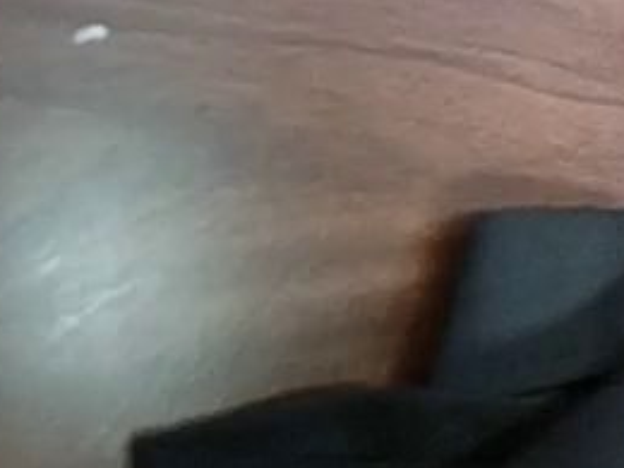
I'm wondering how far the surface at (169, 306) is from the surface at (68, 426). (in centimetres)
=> 2.8 centimeters.
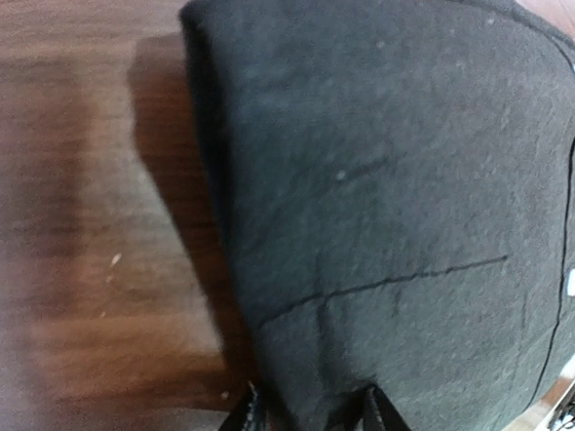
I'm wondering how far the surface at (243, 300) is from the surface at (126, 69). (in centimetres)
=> 5.7 centimeters.
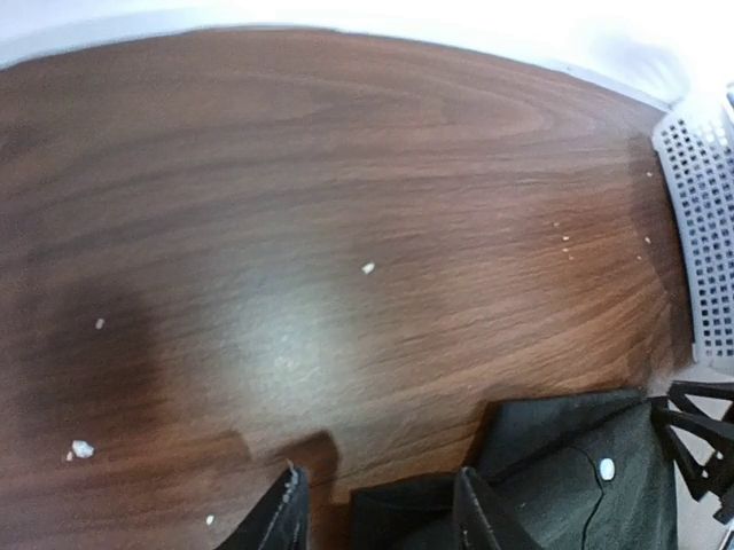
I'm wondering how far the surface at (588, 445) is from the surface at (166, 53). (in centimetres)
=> 28.7 centimeters.
